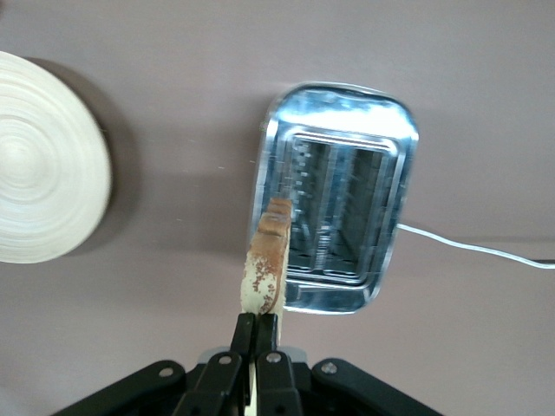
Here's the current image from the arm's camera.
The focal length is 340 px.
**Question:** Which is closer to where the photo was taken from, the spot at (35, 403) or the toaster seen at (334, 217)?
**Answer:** The toaster seen at (334, 217)

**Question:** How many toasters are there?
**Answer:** There is one toaster.

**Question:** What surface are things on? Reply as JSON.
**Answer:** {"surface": "plain greyish tabletop"}

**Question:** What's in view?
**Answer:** Toaster, bread slice, white round plate, cord, gripper

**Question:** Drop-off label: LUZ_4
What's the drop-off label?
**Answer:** The drop-off label is LUZ_4.

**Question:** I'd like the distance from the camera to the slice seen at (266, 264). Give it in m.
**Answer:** About 0.158 metres

